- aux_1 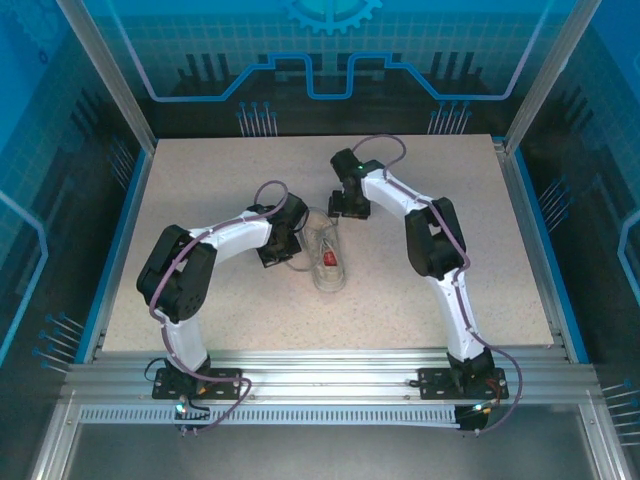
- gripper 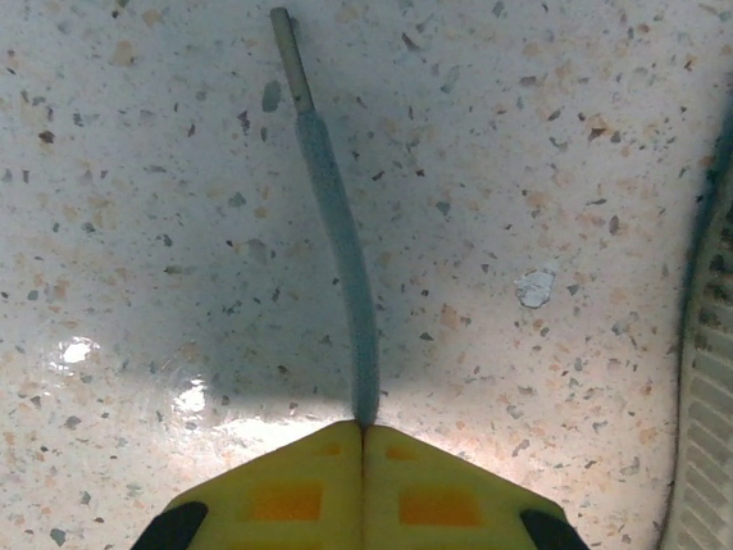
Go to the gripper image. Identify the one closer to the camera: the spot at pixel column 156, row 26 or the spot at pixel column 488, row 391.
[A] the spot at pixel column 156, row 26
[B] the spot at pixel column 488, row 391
[A] the spot at pixel column 156, row 26
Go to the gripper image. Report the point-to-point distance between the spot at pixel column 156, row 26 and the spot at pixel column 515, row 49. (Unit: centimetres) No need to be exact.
6cm.
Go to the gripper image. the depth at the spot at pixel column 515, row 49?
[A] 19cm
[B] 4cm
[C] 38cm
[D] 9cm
[D] 9cm
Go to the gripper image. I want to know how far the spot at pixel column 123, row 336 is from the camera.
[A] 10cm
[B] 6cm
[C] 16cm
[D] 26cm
[A] 10cm
